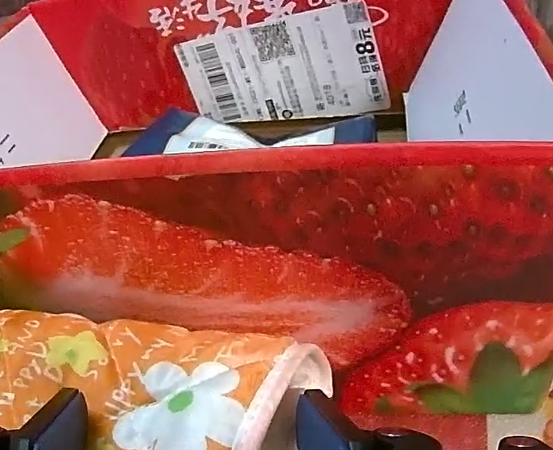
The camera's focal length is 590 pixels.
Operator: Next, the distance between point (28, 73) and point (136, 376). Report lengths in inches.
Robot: Straight-line distance, point (28, 73) to point (136, 376): 11.4 inches.
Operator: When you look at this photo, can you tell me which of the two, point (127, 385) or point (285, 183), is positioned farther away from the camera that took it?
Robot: Given point (127, 385) and point (285, 183), the farther one from the lens is point (285, 183).
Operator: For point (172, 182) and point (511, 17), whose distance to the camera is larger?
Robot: Measured from the camera, the farther of point (172, 182) and point (511, 17) is point (511, 17).
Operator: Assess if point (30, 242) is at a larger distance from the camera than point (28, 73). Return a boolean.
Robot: false
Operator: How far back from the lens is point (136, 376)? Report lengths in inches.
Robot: The distance from the camera to point (136, 376) is 5.6 inches.
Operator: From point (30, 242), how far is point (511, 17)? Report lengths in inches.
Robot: In the real scene, point (30, 242) and point (511, 17) are separated by 8.6 inches, point to point.
